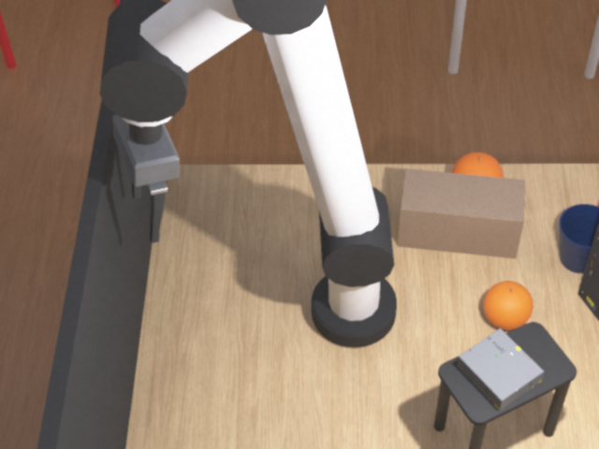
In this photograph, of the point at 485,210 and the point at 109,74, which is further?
the point at 485,210

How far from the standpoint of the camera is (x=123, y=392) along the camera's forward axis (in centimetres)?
151.3

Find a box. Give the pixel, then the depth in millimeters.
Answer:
(461, 213), 1665 millimeters

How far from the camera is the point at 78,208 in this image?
2823mm

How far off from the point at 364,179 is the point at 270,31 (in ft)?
1.005

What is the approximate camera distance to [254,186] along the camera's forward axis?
1.833 meters

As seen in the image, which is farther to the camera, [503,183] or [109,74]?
[503,183]

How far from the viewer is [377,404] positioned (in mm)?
1568

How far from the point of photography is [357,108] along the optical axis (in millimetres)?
3026

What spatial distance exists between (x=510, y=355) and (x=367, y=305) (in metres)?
0.263

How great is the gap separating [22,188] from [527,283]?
160.1 cm

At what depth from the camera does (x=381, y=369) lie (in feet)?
5.263

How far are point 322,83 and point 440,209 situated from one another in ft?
1.582

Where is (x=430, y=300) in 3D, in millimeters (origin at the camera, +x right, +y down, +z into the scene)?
(199, 116, 1679)

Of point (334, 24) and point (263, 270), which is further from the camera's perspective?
point (334, 24)

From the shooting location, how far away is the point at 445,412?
149.7cm

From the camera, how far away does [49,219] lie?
280.2cm

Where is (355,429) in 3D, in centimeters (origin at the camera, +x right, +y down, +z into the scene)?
(7.8, 28.8, 154.4)
